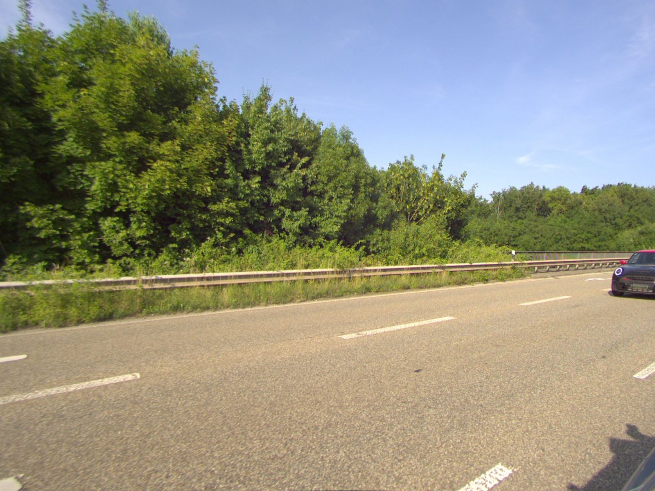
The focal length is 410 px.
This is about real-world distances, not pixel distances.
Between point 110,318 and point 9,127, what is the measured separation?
5736mm

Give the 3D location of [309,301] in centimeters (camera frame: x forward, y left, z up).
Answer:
(1030, 44, -137)

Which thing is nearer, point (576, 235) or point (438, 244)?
point (438, 244)

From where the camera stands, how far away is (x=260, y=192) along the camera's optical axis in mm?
14554

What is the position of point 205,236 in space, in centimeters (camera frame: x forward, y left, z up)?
(1237, 364, 27)

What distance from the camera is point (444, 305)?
9659 mm

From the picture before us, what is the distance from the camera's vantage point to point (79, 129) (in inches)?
400

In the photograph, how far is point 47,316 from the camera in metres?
7.37

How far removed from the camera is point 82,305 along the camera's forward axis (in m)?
7.79

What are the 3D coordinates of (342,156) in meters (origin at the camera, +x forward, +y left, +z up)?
(15.59, -0.59, 3.31)

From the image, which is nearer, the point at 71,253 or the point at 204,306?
the point at 204,306

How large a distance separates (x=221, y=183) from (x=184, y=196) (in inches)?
45.6

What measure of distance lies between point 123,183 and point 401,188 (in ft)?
42.6

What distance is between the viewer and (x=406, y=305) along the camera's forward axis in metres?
9.72

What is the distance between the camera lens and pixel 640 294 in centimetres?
1184

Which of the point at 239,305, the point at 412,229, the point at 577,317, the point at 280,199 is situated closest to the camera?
the point at 577,317

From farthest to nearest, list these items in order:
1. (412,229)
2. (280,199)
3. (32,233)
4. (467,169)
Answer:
(467,169) → (412,229) → (280,199) → (32,233)

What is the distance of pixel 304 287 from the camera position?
1098 centimetres

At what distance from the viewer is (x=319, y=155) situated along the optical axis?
604 inches

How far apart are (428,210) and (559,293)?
8.45 meters

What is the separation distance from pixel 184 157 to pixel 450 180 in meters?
16.6

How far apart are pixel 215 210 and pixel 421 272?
739cm

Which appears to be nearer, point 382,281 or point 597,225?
point 382,281
